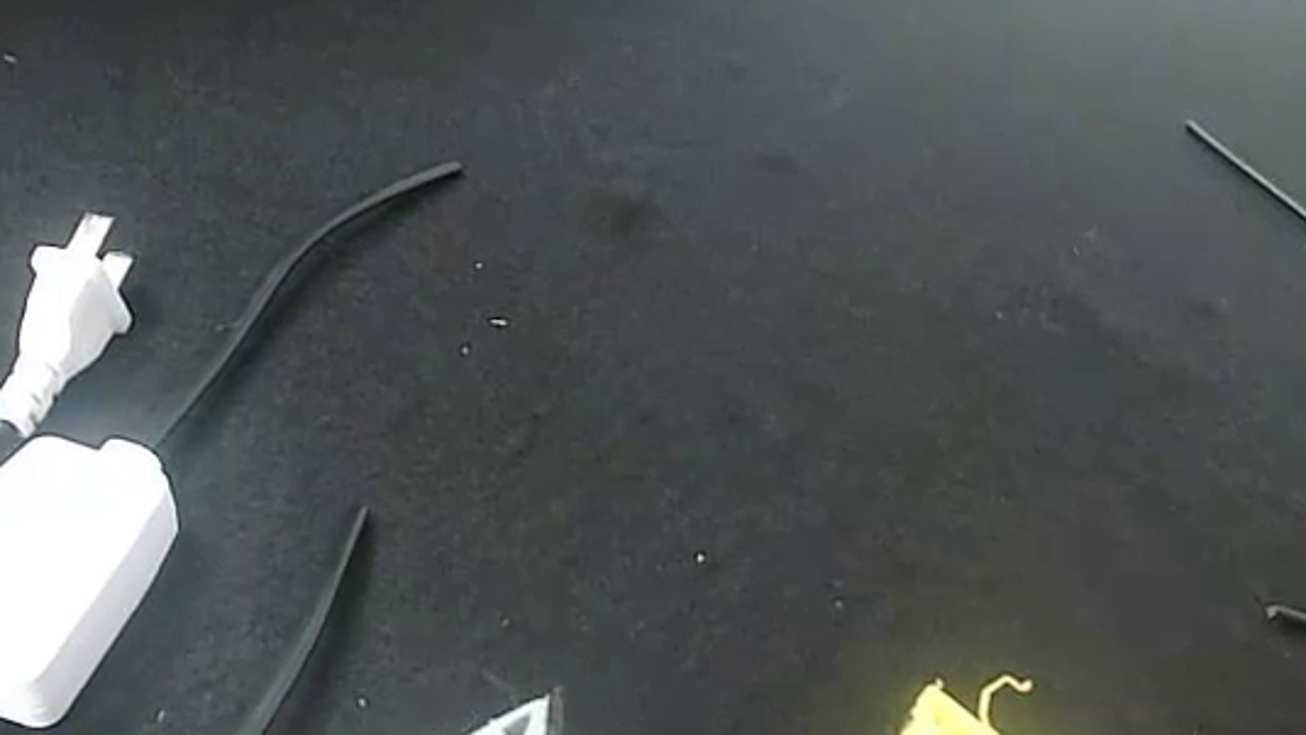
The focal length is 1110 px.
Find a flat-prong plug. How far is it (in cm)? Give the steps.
Pixel: (64, 313)
Endpoints: (47, 412), (101, 214)
Span in pixels = √((101 - 47)² + (412 - 214)²) = 205 px
True span ≈ 4.4 cm
Depth = focal length · true span / span in pixels = 1110 · 4.4 / 205 = 23.8 cm
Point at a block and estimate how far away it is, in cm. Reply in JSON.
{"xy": [28, 570], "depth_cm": 19.3}
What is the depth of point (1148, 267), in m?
0.34
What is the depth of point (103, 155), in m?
0.28
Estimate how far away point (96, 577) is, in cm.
19.5
